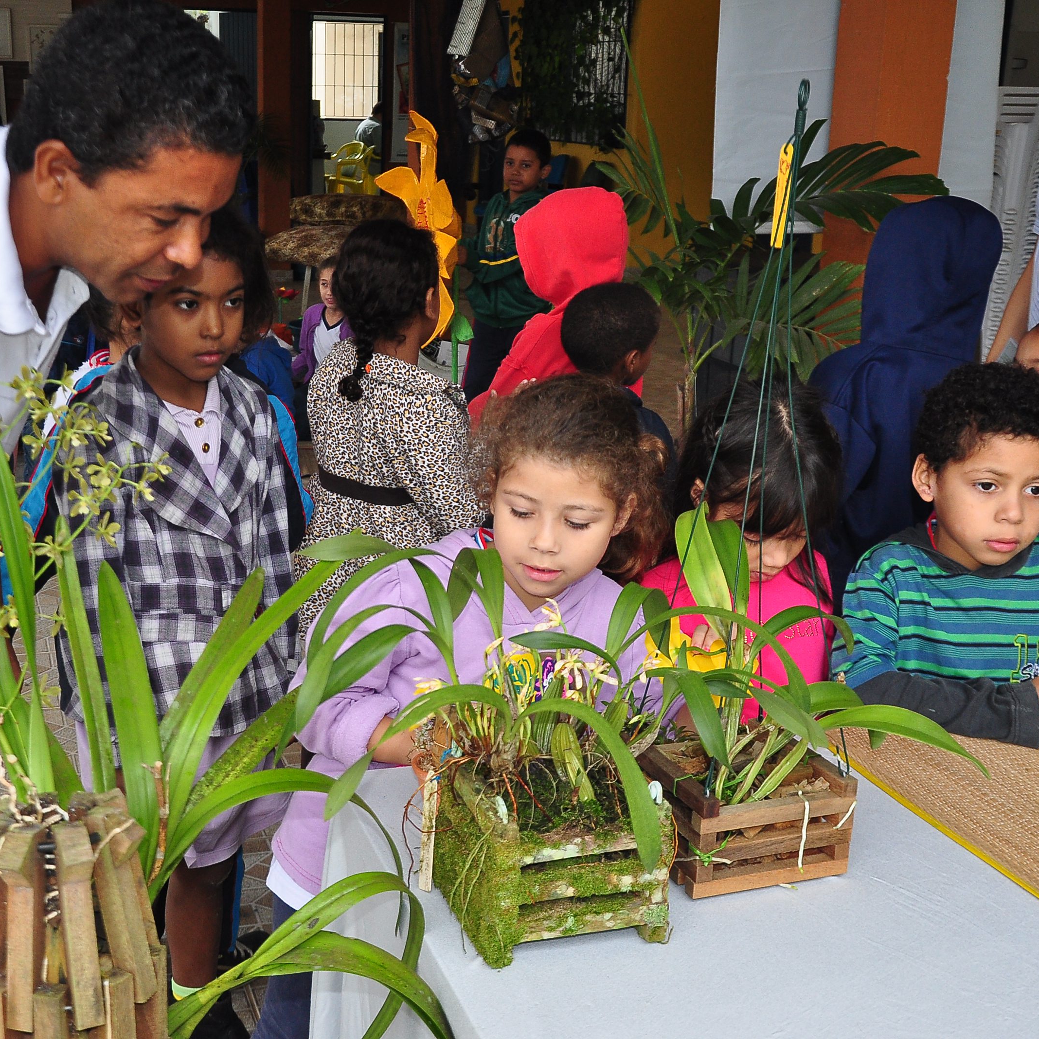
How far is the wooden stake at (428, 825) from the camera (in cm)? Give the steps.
Edge pixels: (431, 776), (426, 891)
Actual size ~ 10.7 cm
Size in pixels = sqrt((431 - 426)**2 + (891 - 776)**2) = 115 px
Focal length ~ 1120 px
Distance = focal length * actual size / size in pixels = 1120 * 10.7 / 115 = 104.2 cm
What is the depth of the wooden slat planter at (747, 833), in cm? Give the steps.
Edge pixels: (650, 778), (855, 778)
Actual size ~ 19.4 cm
Size in pixels = 855 - 650 = 205 px
Distance = focal length * actual size / size in pixels = 1120 * 19.4 / 205 = 106.0 cm
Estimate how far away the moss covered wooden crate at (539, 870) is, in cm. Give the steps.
Edge pixels: (434, 854), (675, 854)
Actual size ~ 20.5 cm
Size in pixels = 675 - 434 = 241 px
Distance = focal length * actual size / size in pixels = 1120 * 20.5 / 241 = 95.3 cm
